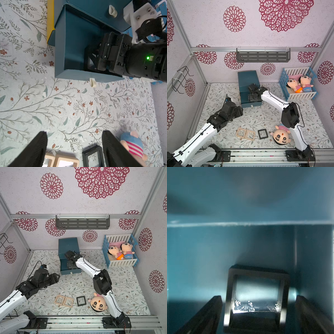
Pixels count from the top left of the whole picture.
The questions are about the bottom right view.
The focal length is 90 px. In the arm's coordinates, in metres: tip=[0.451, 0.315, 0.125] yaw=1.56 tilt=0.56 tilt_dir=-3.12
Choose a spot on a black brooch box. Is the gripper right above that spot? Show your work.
Black brooch box: at (256, 294)
Going straight down, the gripper lands at: (259, 291)
Error right in the picture ≈ -0.003 m
Error up in the picture ≈ -0.002 m
Picture right, in the arm's axes = (cos(yaw), sin(yaw)) = (cos(1.56), sin(1.56)) = (0.011, 1.000)
Picture up, in the arm's axes = (-sin(yaw), cos(yaw)) = (-1.000, 0.011)
Move = error right × picture right + error up × picture up = -0.003 × (0.011, 1.000) + (-0.002) × (-1.000, 0.011) = (0.002, -0.003) m
Target = tip + move = (0.451, 0.315) + (0.002, -0.003) = (0.453, 0.312) m
Length of the move = √(0.002² + (-0.003)²) = 0.004 m
Lined up (within 0.02 m)? 0.004 < 0.02, so yes
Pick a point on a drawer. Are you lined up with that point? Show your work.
Drawer: at (198, 261)
Going straight down, the gripper lands at: (259, 291)
Error right in the picture ≈ -0.081 m
Error up in the picture ≈ 0.037 m
Picture right, in the arm's axes = (cos(yaw), sin(yaw)) = (cos(1.56), sin(1.56)) = (0.011, 1.000)
Picture up, in the arm's axes = (-sin(yaw), cos(yaw)) = (-1.000, 0.011)
Move = error right × picture right + error up × picture up = -0.081 × (0.011, 1.000) + 0.037 × (-1.000, 0.011) = (-0.038, -0.081) m
Target = tip + move = (0.451, 0.315) + (-0.038, -0.081) = (0.413, 0.234) m
Length of the move = √((-0.038)² + (-0.081)²) = 0.089 m
Lined up (within 0.02 m)? 0.089 ≥ 0.02, so no
